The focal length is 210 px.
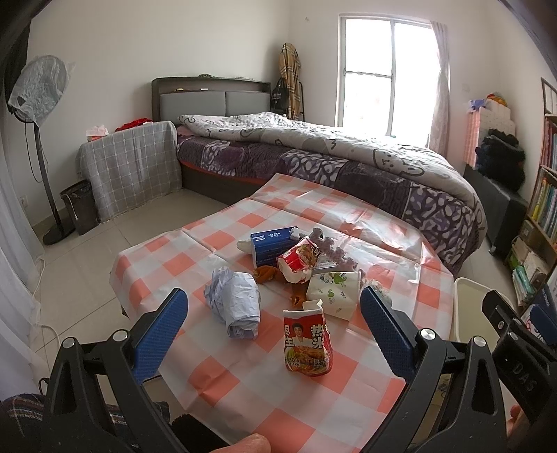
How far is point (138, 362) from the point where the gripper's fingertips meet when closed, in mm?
91

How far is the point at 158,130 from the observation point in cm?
115.2

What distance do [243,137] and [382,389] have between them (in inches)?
46.80

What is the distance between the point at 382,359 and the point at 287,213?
0.435 m

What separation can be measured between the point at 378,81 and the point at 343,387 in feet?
9.715

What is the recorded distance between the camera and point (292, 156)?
0.851 meters

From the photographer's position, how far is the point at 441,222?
0.527m

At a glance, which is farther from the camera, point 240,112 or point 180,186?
point 240,112

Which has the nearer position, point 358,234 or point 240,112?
point 358,234

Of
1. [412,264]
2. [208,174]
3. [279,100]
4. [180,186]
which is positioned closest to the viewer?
[412,264]

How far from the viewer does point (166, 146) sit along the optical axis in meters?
1.238

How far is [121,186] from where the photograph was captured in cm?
107.0

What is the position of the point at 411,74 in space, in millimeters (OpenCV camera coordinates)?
(1635, -1872, 1638)

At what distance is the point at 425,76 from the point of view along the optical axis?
5.050ft

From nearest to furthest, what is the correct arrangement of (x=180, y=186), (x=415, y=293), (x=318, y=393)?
1. (x=318, y=393)
2. (x=415, y=293)
3. (x=180, y=186)

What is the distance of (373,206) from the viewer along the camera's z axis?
2.123 feet

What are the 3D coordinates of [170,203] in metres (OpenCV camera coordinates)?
(-0.669, -0.179, 1.266)

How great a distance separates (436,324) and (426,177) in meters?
0.543

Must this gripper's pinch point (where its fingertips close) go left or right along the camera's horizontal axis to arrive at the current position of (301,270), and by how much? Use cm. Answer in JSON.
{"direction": "right", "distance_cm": 4.0}

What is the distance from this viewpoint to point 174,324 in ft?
0.290

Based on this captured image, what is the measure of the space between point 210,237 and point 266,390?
0.352m

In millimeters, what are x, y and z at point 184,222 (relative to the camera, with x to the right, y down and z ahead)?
(-477, -43, 1073)

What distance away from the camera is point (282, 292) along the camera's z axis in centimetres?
34.9

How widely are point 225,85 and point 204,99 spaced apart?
0.355 m

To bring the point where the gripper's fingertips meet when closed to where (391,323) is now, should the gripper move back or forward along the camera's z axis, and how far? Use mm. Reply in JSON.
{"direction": "back", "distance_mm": 57}

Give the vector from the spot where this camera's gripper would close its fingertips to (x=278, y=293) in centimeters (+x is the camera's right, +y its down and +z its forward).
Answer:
(0.7, 6.9, 21.7)

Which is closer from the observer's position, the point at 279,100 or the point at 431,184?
the point at 431,184
